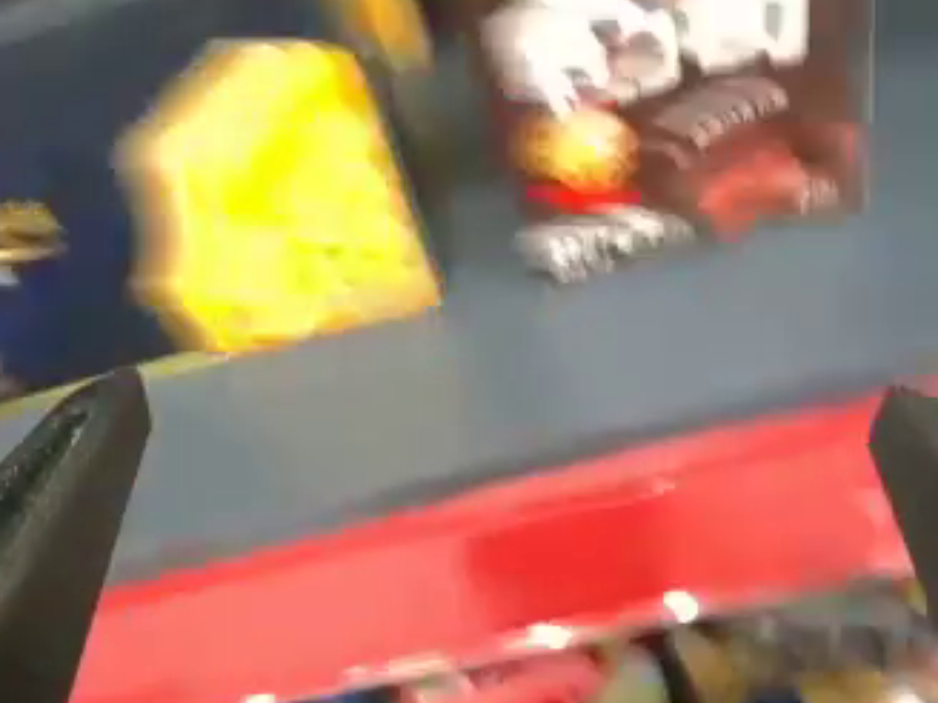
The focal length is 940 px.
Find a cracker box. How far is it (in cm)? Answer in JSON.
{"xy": [673, 50], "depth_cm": 21.3}
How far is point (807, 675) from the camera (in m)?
0.433
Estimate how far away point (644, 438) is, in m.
0.215
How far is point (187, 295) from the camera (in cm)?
26.4
